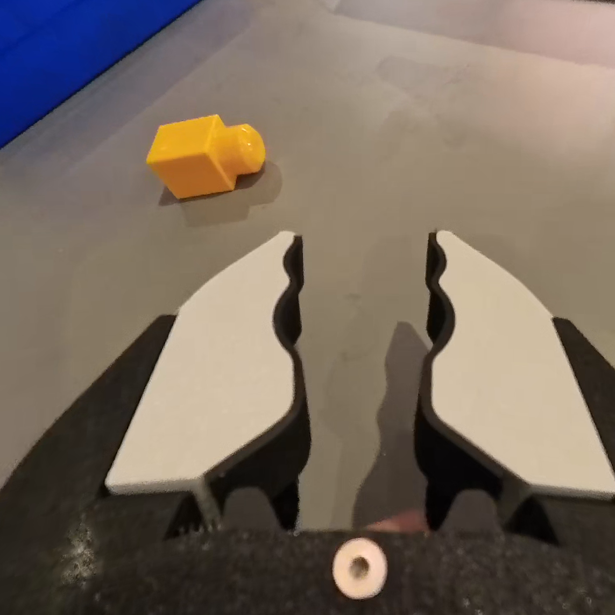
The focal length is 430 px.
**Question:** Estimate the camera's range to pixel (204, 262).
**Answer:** Around 24.0 cm.

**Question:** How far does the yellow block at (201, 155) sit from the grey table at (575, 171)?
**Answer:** That's roughly 19.0 cm.

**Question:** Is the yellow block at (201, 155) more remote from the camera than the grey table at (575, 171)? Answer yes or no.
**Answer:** Yes.

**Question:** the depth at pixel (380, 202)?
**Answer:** Around 21.7 cm.

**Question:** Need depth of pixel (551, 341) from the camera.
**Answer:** I'd estimate 8.1 cm.

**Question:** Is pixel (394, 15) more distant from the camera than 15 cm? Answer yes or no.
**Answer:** Yes.

